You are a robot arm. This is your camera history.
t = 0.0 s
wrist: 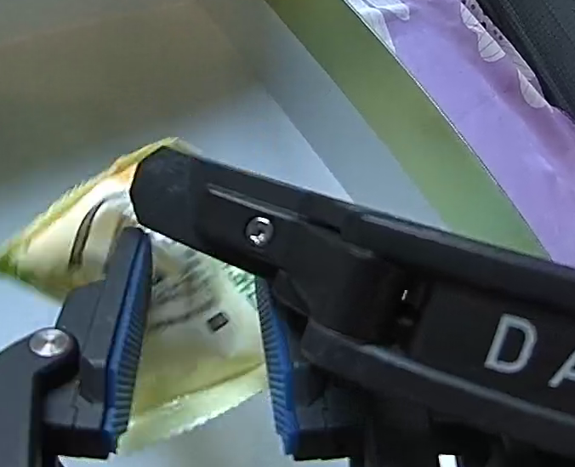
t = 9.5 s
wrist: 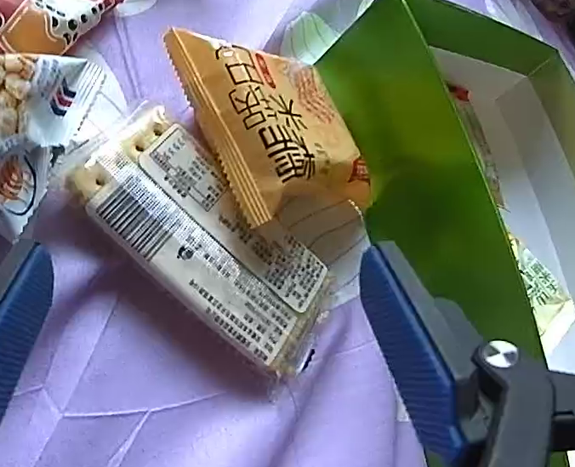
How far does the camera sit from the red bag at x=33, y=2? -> 16.7 cm
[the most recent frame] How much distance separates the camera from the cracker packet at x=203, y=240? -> 18.2 cm
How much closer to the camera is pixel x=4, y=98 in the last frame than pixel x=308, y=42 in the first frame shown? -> 10.9 cm
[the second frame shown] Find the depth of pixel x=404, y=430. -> 22.4 cm
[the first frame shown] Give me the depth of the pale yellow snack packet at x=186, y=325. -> 11.6 cm
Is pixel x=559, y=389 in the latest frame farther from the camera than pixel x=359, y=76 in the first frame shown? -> No
